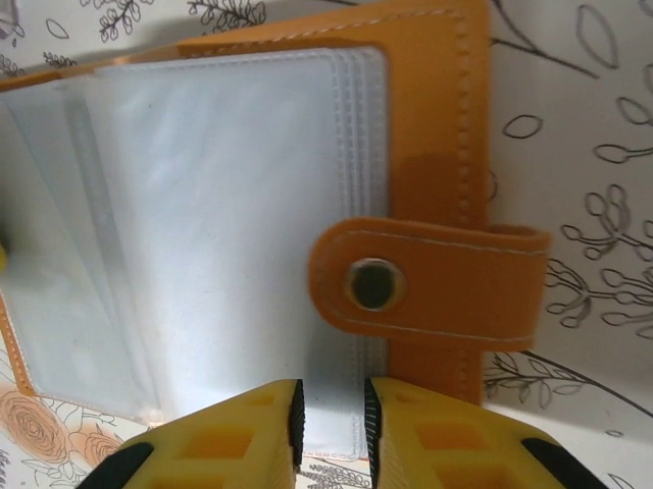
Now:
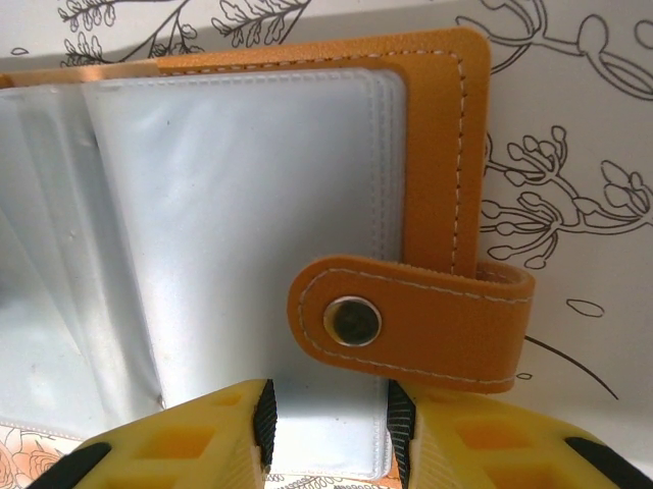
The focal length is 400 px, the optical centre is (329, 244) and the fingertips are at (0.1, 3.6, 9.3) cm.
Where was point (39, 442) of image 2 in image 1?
[99, 426]
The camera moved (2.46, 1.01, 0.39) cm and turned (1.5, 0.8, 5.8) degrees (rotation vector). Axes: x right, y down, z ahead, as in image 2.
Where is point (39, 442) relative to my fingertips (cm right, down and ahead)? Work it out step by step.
Match in image 1: (99, 426)
Lens distortion: small
Corrected for the turn = (99, 426) rotated by (-1.5, -0.8, -5.8) degrees = (109, 464)
Shift in x = 109 - 39 = 70 px
Pixels from centre = 109 - 329 = -220 px
Depth = (focal length × move right - pixels from centre × move ahead) / shift = (400 × 2.46 - (-220) × 0.39) / 70 = (984 - (-85.8)) / 70 = 1069.8 / 70 = 15.3 cm
Right of the camera ≈ -11.3 cm
Down from the camera ≈ 7.7 cm
From the fingertips = (right, down, depth) - fingertips = (-11.3, 7.7, 15.3) - (0.1, 3.6, 9.3) = (-11.4, 4.1, 6.0) cm
Would the fingertips close on that exact spot? no
